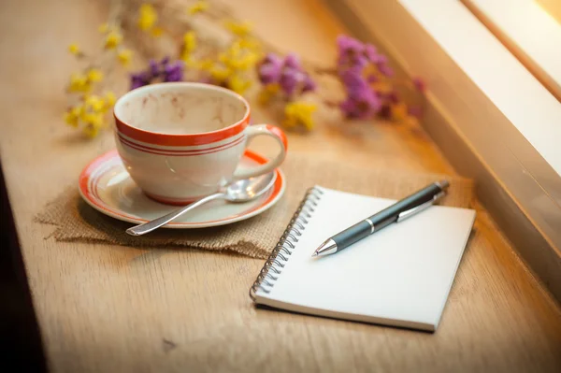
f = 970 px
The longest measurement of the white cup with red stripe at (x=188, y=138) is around 114 mm.
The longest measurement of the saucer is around 132 mm.
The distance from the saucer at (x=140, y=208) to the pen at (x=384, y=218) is 162 mm.
